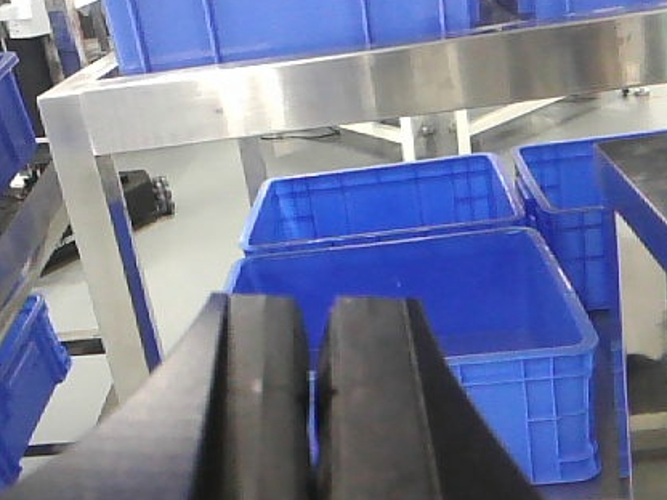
Of the surface at [552, 183] and the surface at [392, 50], the more remote from the camera is the surface at [552, 183].
Of the surface at [308, 273] and the surface at [105, 326], the more remote from the camera is the surface at [308, 273].
Of the surface at [292, 45] and the surface at [284, 284], the more remote from the camera is the surface at [284, 284].
The surface at [507, 58] is at a depth of 632mm.
